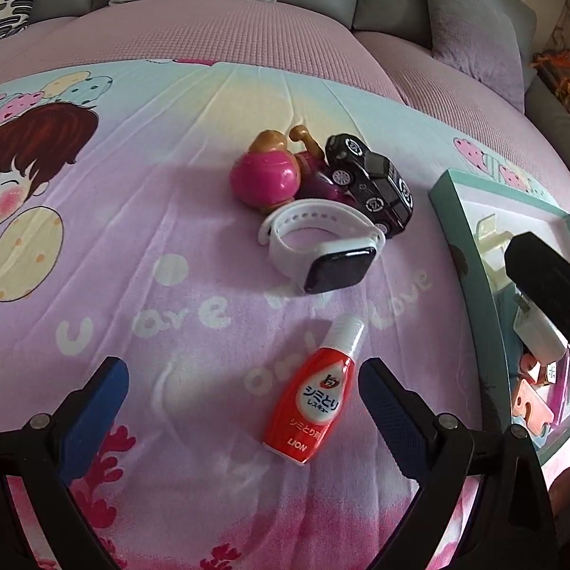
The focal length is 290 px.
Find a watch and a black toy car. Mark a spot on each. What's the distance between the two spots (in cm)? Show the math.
Watch: pixel (336, 264), depth: about 13.0 cm
Black toy car: pixel (365, 174), depth: about 13.9 cm
Offset across the image: about 5.4 cm
Depth offset = 13.9 - 13.0 = 0.9 cm
Straight-line distance = sqrt(offset across the image^2 + depth offset^2) = sqrt(5.4^2 + 0.9^2) = 5.5 cm
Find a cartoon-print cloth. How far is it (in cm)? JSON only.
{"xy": [112, 238], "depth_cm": 15.0}
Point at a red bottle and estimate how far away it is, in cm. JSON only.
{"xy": [309, 405], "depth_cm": 11.1}
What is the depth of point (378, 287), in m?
0.155
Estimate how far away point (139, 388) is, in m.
0.121
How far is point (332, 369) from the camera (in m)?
0.118
